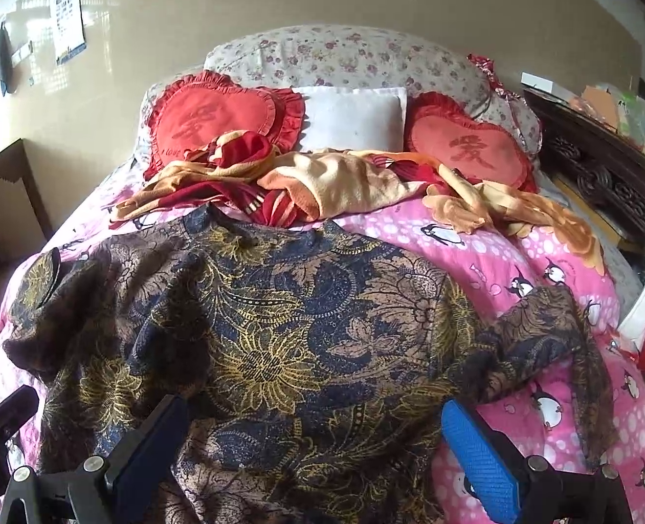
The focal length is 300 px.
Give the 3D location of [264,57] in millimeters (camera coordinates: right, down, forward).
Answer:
(-152, -594, 710)

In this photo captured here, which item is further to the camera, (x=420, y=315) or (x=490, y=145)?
(x=490, y=145)

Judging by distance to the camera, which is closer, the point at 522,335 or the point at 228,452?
the point at 228,452

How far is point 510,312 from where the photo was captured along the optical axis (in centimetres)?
24.5

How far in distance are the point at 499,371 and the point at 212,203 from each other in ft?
1.19

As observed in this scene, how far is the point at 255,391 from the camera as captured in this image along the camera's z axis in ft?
0.74

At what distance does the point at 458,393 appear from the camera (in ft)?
0.58

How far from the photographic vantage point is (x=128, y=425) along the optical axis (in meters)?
0.16

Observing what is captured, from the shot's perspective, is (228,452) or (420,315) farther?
(420,315)

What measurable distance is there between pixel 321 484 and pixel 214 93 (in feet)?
2.74

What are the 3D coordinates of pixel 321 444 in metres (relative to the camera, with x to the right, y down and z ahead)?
(0.000, 0.121, 0.175)

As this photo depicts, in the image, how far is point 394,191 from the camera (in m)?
0.40

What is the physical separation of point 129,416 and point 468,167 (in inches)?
32.23

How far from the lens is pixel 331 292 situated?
0.863 feet

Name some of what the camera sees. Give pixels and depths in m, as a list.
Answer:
- floral shirt (269, 347): 0.248 m
- pink penguin blanket (494, 254): 0.318 m
- white pillow (352, 118): 0.684 m

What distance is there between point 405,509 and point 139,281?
1.039 feet

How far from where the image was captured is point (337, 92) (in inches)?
28.26

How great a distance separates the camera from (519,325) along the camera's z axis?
23.4 centimetres
